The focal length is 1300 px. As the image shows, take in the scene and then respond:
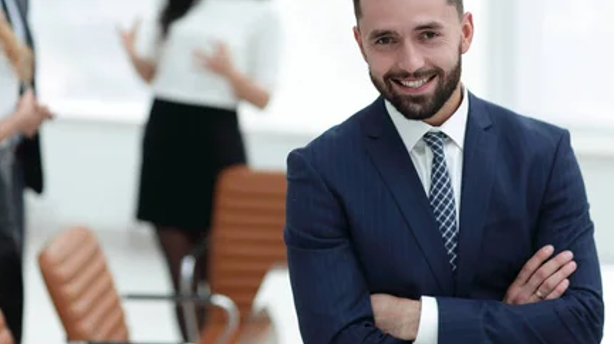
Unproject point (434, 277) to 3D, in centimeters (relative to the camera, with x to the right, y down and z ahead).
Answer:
(19, 16, 196)

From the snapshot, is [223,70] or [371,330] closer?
[371,330]

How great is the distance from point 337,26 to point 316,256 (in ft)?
13.4

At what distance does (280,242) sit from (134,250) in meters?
2.70

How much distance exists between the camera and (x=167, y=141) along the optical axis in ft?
14.0

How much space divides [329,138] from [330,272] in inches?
8.0

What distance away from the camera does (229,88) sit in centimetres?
422

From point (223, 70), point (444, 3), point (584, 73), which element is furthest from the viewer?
point (584, 73)

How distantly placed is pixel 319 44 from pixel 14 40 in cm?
300

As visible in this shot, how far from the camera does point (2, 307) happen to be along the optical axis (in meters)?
3.24

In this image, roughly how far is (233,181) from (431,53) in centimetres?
203

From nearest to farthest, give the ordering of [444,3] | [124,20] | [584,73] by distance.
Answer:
[444,3], [584,73], [124,20]

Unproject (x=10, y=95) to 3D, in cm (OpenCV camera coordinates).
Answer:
(-75, -19, 325)

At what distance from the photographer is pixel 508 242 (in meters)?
1.96

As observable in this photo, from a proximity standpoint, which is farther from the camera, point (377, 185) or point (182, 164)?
point (182, 164)

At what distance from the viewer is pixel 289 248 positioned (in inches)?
79.5

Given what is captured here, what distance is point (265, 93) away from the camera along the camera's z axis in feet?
13.8

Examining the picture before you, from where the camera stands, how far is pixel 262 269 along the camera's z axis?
3.84m

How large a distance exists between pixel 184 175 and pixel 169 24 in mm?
508

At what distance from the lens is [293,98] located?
6135mm

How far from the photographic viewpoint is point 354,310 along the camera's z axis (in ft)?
6.51

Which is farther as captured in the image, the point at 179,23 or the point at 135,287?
the point at 135,287

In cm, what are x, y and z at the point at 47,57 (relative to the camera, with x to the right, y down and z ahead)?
(-133, -59, 662)
